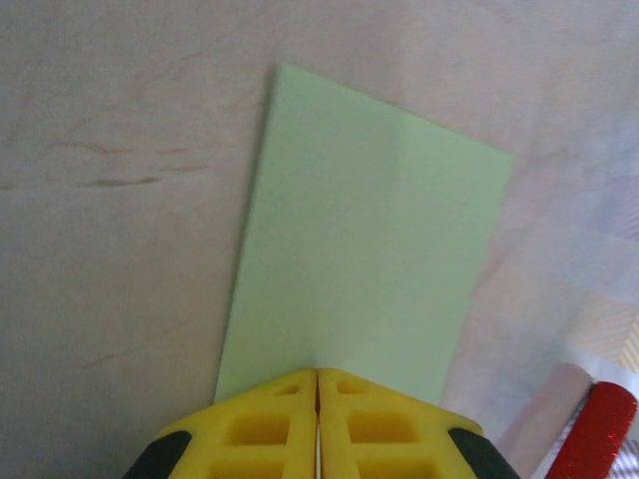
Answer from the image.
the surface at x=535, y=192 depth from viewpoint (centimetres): 15.0
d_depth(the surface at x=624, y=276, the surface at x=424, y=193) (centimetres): 23.4
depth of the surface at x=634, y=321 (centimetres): 47.4
